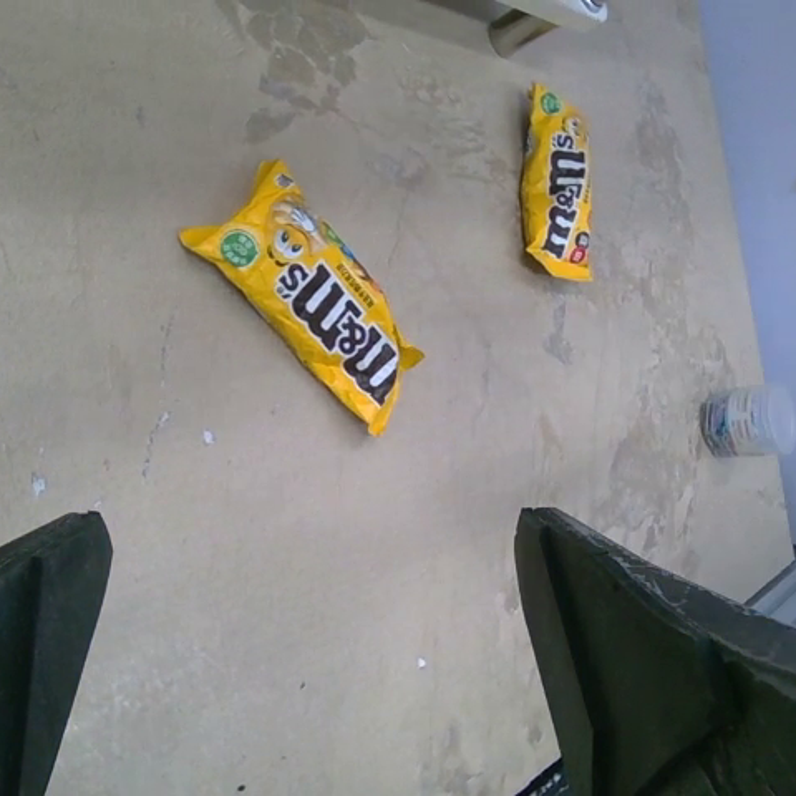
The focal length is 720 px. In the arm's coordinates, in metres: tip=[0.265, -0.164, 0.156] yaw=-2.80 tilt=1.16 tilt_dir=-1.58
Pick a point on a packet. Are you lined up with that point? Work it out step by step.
Packet: pixel (279, 252)
Going straight down, the gripper lands at: (73, 536)
Offset right in the image: about 0.069 m
Offset up in the image: about 0.121 m
Image right, in the arm's axes = (cos(yaw), sin(yaw)) = (cos(-2.80), sin(-2.80)) = (-0.942, -0.335)
Image up, in the arm's axes = (-sin(yaw), cos(yaw)) = (0.335, -0.942)
Move = offset right * image right + offset up * image up = 0.069 * (-0.942, -0.335) + 0.121 * (0.335, -0.942) = (-0.024, -0.137) m
Target = tip + move = (0.265, -0.164) + (-0.024, -0.137) = (0.241, -0.301) m
Distance to move = sqrt((-0.024)^2 + (-0.137)^2) = 0.139 m
Lined up (within 0.02 m)? 0.139 >= 0.02, so no
